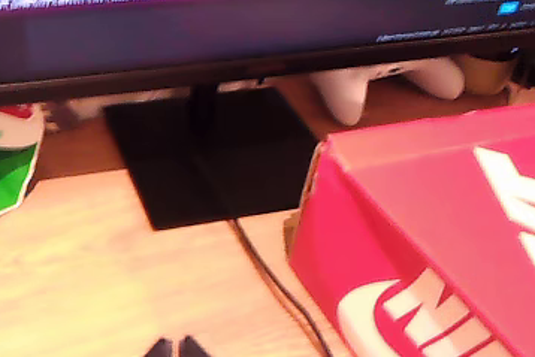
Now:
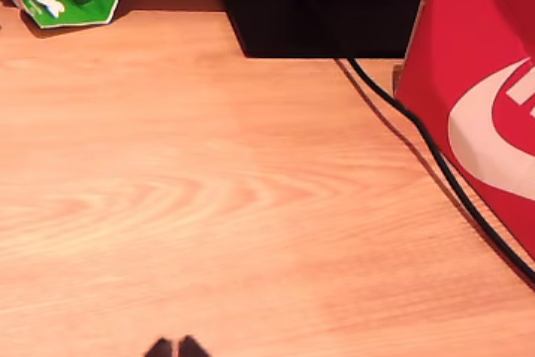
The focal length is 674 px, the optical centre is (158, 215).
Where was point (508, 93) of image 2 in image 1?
[385, 305]
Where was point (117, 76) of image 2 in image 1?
[40, 282]
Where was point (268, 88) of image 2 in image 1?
[179, 273]
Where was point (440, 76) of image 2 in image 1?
[326, 268]
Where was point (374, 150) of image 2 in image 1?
[280, 337]
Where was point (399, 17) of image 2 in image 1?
[281, 159]
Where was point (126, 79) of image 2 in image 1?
[49, 284]
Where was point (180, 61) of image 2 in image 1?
[95, 250]
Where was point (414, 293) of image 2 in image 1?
out of view
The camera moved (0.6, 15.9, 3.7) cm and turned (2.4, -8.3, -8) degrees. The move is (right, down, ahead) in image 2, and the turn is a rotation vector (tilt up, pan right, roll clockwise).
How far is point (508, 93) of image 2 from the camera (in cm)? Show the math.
In image 1: (385, 305)
Lens distortion: small
Without the rotation = (385, 305) rotated by (-2.4, 8.3, 8) degrees = (484, 380)
Parallax in y = 380 − 93 = 287 px
Pixels from centre = 380 − 215 = 165 px
Depth = (focal length × move down − pixels from centre × move ahead) / parallax = (674 × 15.9 − 165 × 3.7) / 287 = (10716.6 − 610.5) / 287 = 10106.1 / 287 = 35.2 cm
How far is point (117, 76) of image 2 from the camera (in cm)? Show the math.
In image 1: (40, 282)
Lens distortion: small
Without the rotation = (40, 282) rotated by (-2.4, 8.3, 8) degrees = (128, 299)
Parallax in y = 299 − 76 = 223 px
Pixels from centre = 299 − 215 = 84 px
Depth = (focal length × move down − pixels from centre × move ahead) / parallax = (674 × 15.9 − 84 × 3.7) / 223 = (10716.6 − 310.8) / 223 = 10405.8 / 223 = 46.7 cm
